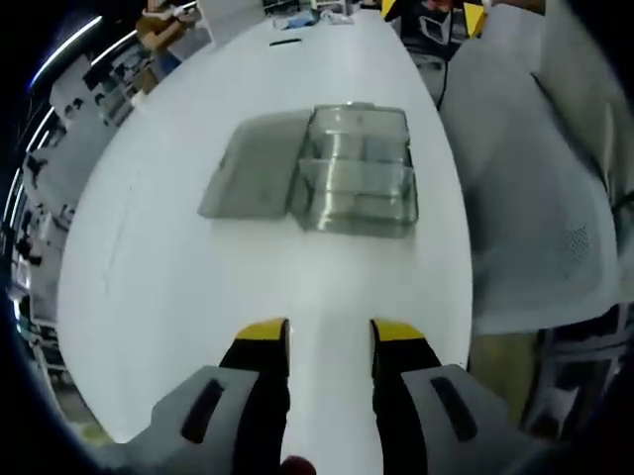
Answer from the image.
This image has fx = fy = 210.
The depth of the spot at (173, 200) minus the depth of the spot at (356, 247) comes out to 5.4 cm.
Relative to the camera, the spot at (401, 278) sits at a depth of 19.7 cm.
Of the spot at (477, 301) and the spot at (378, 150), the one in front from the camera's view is the spot at (477, 301).
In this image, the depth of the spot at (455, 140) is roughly 27.3 cm.
